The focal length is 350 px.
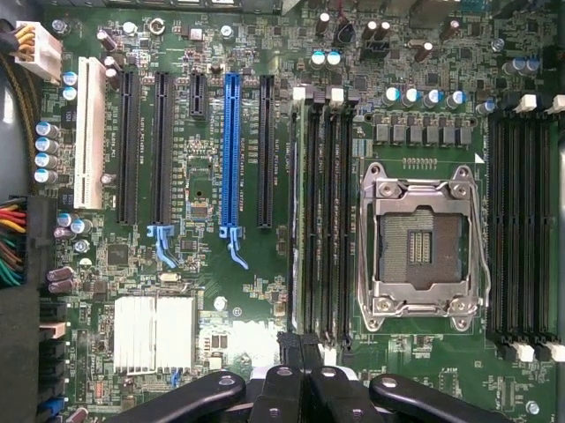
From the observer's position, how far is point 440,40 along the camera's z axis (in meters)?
0.22

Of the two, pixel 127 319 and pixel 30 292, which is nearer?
pixel 30 292

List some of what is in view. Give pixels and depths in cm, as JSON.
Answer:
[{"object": "ram", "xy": [300, 229], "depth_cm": 20.5}]

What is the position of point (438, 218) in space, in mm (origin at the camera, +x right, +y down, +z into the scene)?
(97, 2, 213)

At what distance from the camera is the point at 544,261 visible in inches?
8.48

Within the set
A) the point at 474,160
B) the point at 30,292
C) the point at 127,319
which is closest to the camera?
the point at 30,292

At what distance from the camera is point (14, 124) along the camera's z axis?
19.6 cm

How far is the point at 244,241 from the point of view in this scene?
0.21m

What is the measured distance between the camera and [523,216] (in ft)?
0.71

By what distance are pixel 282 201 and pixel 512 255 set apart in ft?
0.48

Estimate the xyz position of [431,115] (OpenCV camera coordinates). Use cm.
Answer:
(9.4, -6.3, 21.8)

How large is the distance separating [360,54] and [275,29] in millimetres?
55

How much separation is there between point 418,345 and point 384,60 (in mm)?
180

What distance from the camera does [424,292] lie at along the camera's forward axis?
21.0cm

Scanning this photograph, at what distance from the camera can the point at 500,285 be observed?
8.46 inches

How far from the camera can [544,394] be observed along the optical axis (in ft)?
0.72

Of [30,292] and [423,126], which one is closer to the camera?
[30,292]

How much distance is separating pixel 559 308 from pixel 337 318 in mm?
141
